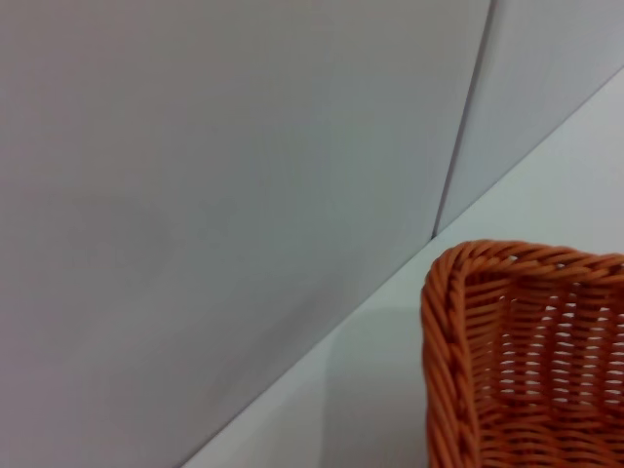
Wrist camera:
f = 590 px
<question>Which one's nearer, point x=600, y=165 or point x=298, y=24?</question>
<answer>Point x=298, y=24</answer>
<question>How far does point x=232, y=382 lie from the point of view of this shot? Use meters.</question>
<answer>About 0.277 metres</answer>
<question>Which is farther from the spot the photo was taken from, point x=248, y=440 or point x=319, y=22?</question>
<answer>Point x=248, y=440</answer>
<question>Camera distance of point x=216, y=115? Use meters.</question>
<answer>About 0.175 metres</answer>
<question>What's the spatial distance between point x=216, y=115 and point x=196, y=93? Use meters.</question>
<answer>About 0.012 metres</answer>
<question>What's the depth of point x=196, y=93 in this frame? Use meters.</question>
<answer>About 0.165 metres</answer>
<question>distance from point x=248, y=440 to point x=600, y=165? Use meters.</question>
<answer>About 0.301 metres</answer>
